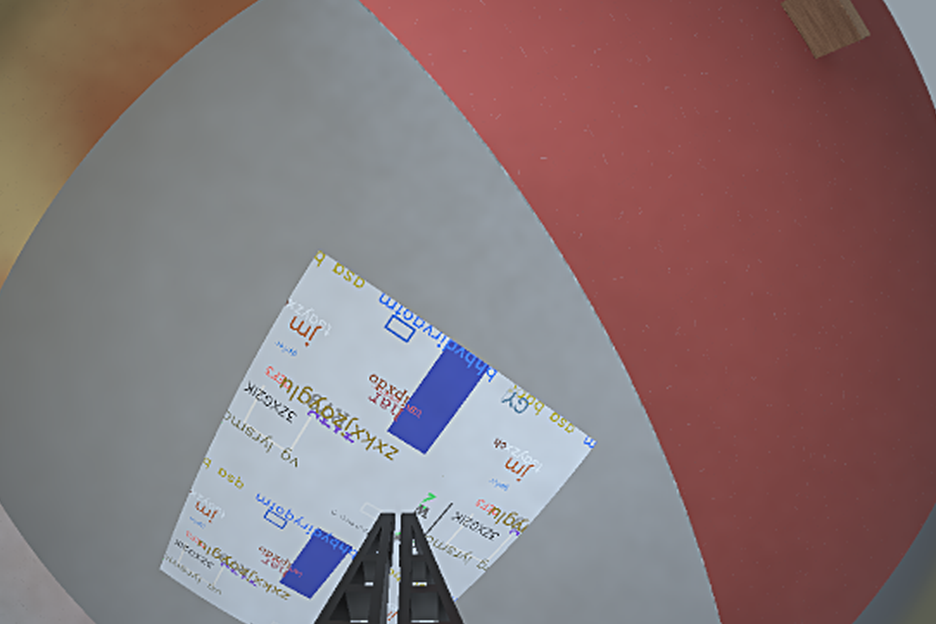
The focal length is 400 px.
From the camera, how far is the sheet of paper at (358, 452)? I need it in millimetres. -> about 237 millimetres
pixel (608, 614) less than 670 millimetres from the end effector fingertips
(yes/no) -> yes
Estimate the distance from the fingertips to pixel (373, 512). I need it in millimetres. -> about 113 millimetres
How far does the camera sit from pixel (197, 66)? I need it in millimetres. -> about 183 millimetres
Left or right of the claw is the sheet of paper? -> left
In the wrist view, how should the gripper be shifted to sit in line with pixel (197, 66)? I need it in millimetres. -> 140 millimetres to the left, 239 millimetres up
